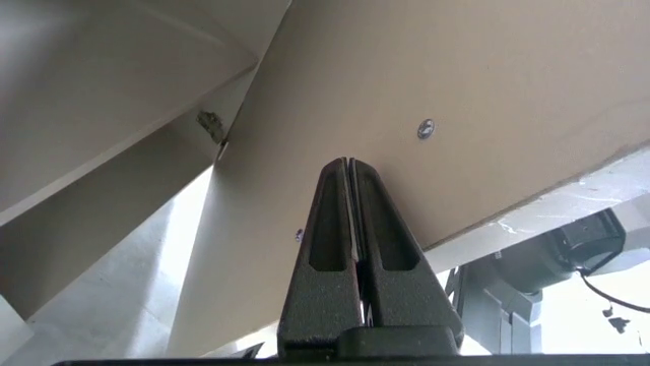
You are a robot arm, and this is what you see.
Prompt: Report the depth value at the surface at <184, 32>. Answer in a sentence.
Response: The camera sees the surface at <184, 32> at a depth of 17.5 in.

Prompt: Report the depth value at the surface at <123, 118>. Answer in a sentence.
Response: The camera sees the surface at <123, 118> at a depth of 13.5 in.

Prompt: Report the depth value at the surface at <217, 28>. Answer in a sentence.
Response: The camera sees the surface at <217, 28> at a depth of 19.0 in.

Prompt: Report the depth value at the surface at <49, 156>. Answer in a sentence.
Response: The camera sees the surface at <49, 156> at a depth of 11.4 in.

